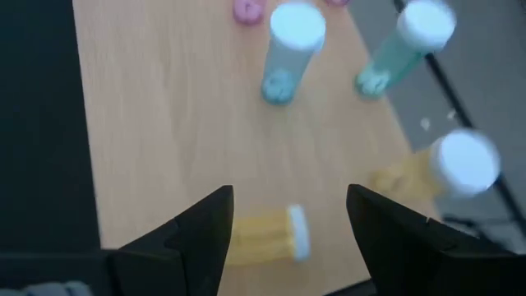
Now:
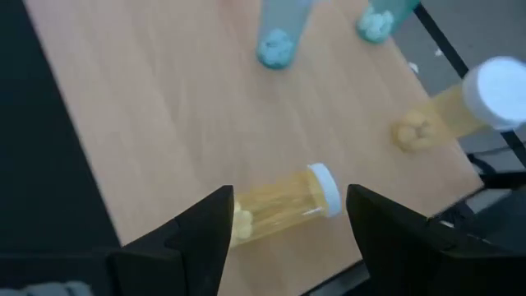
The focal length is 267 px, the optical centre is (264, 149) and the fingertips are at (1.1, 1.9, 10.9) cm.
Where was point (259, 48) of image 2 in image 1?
[263, 84]
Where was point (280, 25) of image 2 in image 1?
[284, 66]
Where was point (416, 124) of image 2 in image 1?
[395, 176]
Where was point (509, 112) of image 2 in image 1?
[468, 179]
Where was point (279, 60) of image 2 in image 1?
[279, 97]
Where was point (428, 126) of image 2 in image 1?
[406, 180]
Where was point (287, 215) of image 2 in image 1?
[262, 250]
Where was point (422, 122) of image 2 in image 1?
[401, 176]
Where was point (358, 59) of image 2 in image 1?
[353, 109]
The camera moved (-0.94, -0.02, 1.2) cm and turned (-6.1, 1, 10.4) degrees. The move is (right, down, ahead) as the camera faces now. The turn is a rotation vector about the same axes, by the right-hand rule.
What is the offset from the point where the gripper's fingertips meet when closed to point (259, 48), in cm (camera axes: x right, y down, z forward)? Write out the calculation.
Match in image 1: (263, 84)
Lens distortion: small
With the camera's turn undone = (263, 84) rotated by (6.1, -1, -10.4) degrees = (244, 55)
Disparity in x = 244 - 259 = -15 px
Pixels from centre = 244 - 264 = -20 px
Depth = (focal length * move right - pixels from centre * move ahead) / disparity = (267 * (-0.94) - (-20) * 1.2) / (-15) = (-250.98 - (-24)) / (-15) = -226.98 / (-15) = 15.1 cm
Right of the camera = (x - centre x) * depth / focal length = (259 - 264) * 15.1 / 267 = -0.3 cm
Down from the camera = (y - centre y) * depth / focal length = (48 - 149) * 15.1 / 267 = -5.7 cm
From the fingertips = (right, down, depth) - fingertips = (-0.3, -5.7, 15.1) - (1.1, 1.9, 10.9) = (-1.4, -7.6, 4.2) cm
Between the fingers? no
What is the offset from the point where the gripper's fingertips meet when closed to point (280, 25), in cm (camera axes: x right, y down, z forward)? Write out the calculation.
Match in image 1: (284, 66)
Lens distortion: small
With the camera's turn undone = (284, 66) rotated by (6.1, -1, -10.4) degrees = (261, 32)
Disparity in x = 261 - 280 = -19 px
Pixels from centre = 261 - 264 = -3 px
Depth = (focal length * move right - pixels from centre * move ahead) / disparity = (267 * (-0.94) - (-3) * 1.2) / (-19) = (-250.98 - (-3.6)) / (-19) = -247.38 / (-19) = 13.0 cm
Right of the camera = (x - centre x) * depth / focal length = (280 - 264) * 13.0 / 267 = 0.8 cm
Down from the camera = (y - centre y) * depth / focal length = (25 - 149) * 13.0 / 267 = -6.0 cm
From the fingertips = (right, down, depth) - fingertips = (0.8, -6.0, 13.0) - (1.1, 1.9, 10.9) = (-0.3, -7.9, 2.1) cm
Between the fingers? no
